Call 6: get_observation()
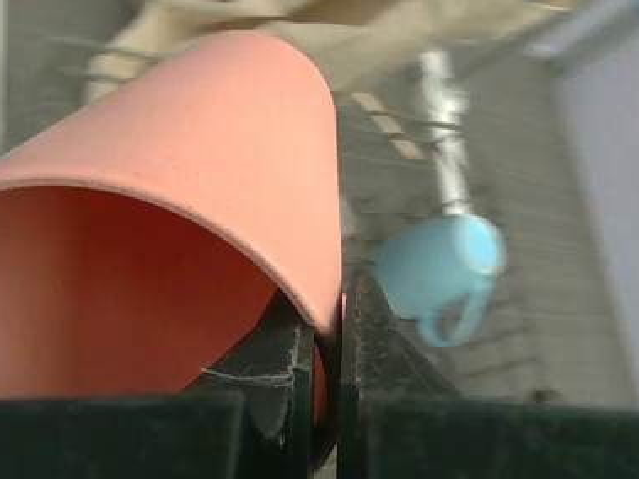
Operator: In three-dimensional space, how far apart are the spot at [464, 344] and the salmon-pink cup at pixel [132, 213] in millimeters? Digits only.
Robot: 555
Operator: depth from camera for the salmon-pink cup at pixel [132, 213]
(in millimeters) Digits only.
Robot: 175
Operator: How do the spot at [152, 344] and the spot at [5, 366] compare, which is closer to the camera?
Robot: spot at [5, 366]
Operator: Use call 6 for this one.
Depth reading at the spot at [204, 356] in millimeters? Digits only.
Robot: 169
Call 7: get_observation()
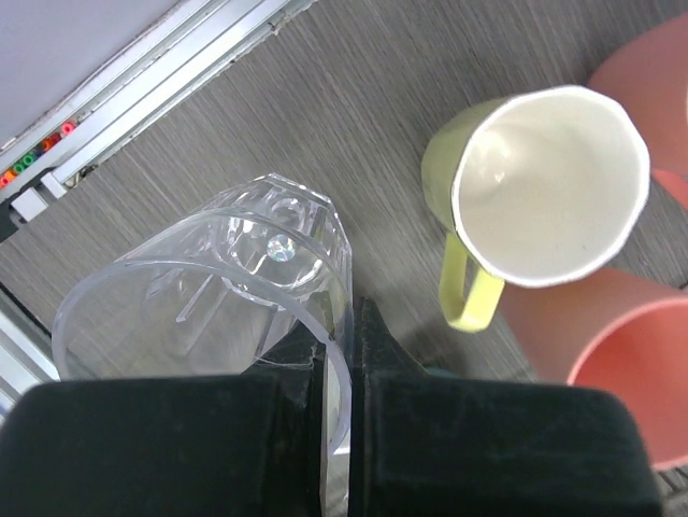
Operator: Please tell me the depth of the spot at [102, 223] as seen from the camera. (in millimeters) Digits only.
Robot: 287
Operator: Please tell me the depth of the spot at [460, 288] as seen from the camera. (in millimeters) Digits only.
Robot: 229
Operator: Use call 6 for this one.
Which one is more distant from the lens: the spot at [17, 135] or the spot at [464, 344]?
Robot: spot at [464, 344]
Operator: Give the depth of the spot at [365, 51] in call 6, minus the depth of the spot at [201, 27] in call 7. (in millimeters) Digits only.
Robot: 163
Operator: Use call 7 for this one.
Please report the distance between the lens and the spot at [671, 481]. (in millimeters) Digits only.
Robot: 349
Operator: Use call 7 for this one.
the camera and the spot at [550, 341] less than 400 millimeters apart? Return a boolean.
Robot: true
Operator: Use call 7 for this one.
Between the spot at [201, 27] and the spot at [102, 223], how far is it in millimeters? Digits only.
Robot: 146
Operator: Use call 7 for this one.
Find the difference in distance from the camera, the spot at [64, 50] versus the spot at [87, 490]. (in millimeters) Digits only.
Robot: 220
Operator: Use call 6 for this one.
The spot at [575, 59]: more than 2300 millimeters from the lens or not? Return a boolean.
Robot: false
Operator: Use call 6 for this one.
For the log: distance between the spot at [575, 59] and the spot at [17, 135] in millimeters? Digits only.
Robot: 842
